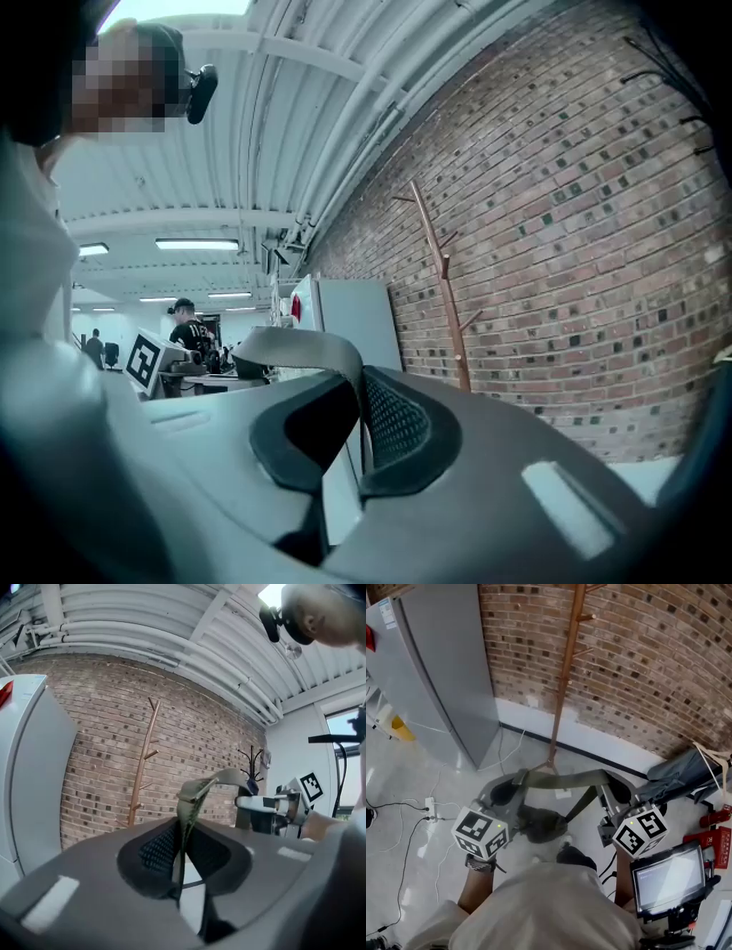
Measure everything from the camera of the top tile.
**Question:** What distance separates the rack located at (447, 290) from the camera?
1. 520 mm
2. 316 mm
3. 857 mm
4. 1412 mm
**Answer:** 1. 520 mm

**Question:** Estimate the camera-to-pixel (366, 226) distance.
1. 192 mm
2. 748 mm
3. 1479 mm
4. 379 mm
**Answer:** 3. 1479 mm

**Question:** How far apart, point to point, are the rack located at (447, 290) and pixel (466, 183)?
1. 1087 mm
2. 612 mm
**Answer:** 2. 612 mm

